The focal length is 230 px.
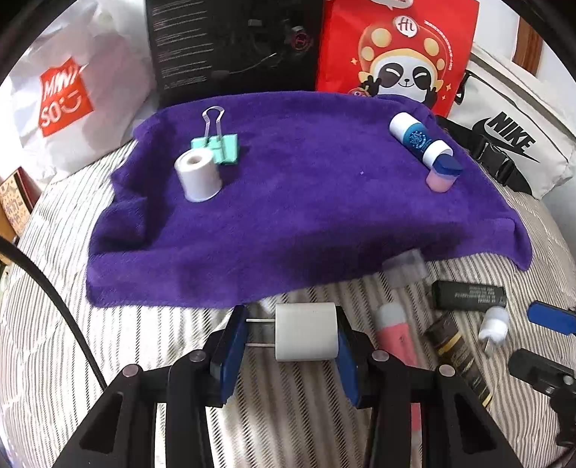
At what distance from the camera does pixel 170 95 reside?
23.3 centimetres

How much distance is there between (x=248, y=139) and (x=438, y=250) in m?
0.20

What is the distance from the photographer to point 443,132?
0.22 m

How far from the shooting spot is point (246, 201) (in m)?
0.17

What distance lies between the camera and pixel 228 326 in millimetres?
94

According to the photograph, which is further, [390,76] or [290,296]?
[390,76]

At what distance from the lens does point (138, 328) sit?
0.11 m

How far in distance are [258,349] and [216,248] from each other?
0.06 metres

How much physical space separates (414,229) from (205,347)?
0.12 m

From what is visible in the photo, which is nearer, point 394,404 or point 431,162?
point 394,404

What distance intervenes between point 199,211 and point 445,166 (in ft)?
0.69

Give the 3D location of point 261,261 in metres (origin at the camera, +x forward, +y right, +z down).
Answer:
(0.107, -0.012, 0.013)

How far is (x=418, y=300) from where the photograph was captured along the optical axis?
0.13 m

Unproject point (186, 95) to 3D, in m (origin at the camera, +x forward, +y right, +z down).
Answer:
(0.241, -0.131, -0.184)

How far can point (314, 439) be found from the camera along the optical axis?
0.08 meters

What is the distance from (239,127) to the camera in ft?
0.76

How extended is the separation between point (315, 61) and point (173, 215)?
25.2 centimetres

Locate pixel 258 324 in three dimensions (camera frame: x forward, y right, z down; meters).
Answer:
(0.119, -0.016, 0.049)

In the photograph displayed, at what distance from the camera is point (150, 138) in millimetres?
178

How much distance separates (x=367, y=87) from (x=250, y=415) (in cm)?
35.0

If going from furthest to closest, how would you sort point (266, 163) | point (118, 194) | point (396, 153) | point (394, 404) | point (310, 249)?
point (396, 153), point (266, 163), point (118, 194), point (310, 249), point (394, 404)

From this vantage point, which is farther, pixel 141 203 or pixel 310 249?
pixel 141 203

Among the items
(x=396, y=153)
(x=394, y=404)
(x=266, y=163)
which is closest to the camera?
(x=394, y=404)
